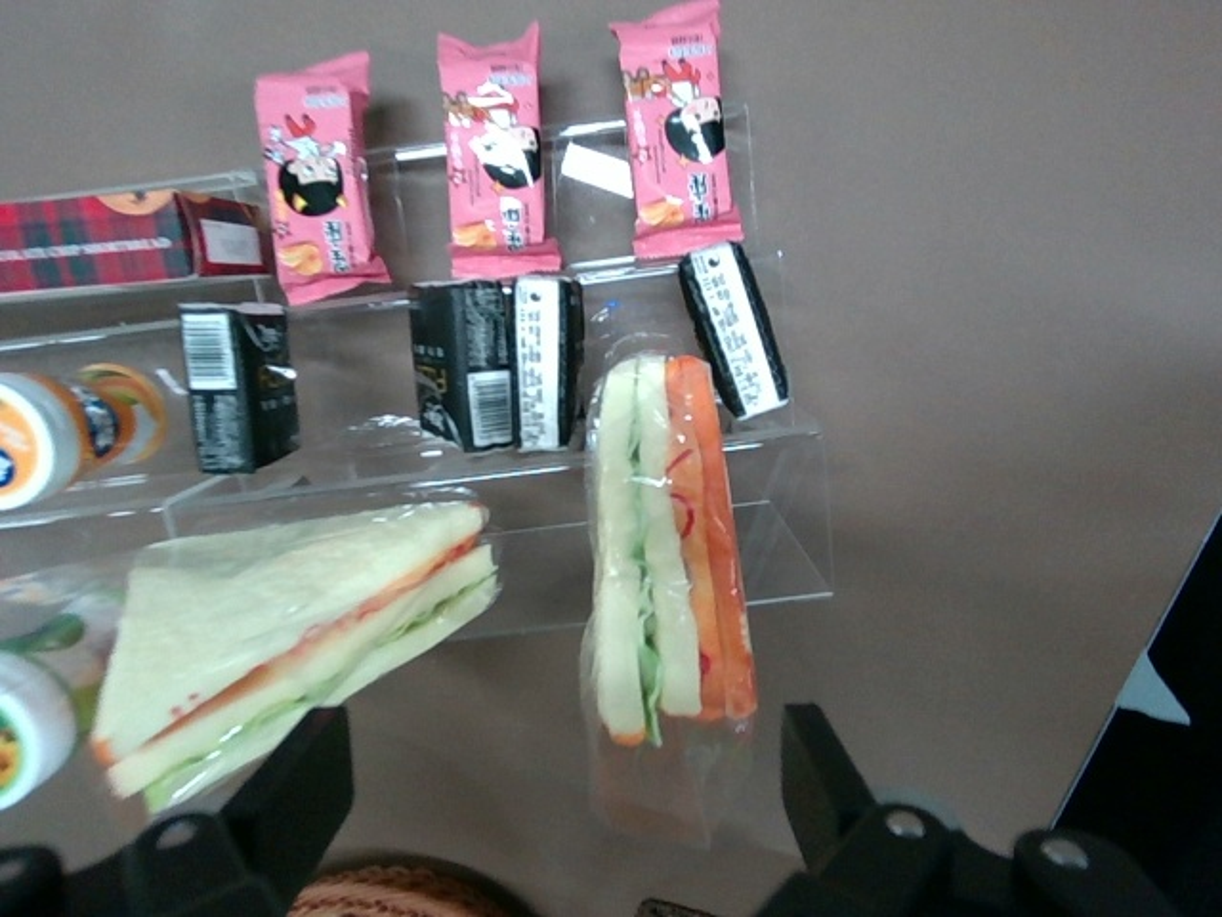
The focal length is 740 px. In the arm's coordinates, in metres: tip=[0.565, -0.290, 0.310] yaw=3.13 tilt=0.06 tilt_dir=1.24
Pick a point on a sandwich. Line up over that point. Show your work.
Sandwich: at (252, 629)
Going straight down, the gripper lands at: (597, 564)
Error right in the picture: about -0.118 m
Error up in the picture: about -0.019 m
Picture right, in the arm's axes = (cos(yaw), sin(yaw)) = (cos(3.13), sin(3.13)) = (-1.000, 0.012)
Picture up, in the arm's axes = (-sin(yaw), cos(yaw)) = (-0.012, -1.000)
Move = error right * picture right + error up * picture up = -0.118 * (-1.000, 0.012) + (-0.019) * (-0.012, -1.000) = (0.118, 0.018) m
New position = tip + move = (0.565, -0.290) + (0.118, 0.018) = (0.683, -0.272) m
Length of the move = sqrt(0.118^2 + 0.018^2) = 0.119 m
Lined up already (within 0.02 m)? 0.119 >= 0.02, so no
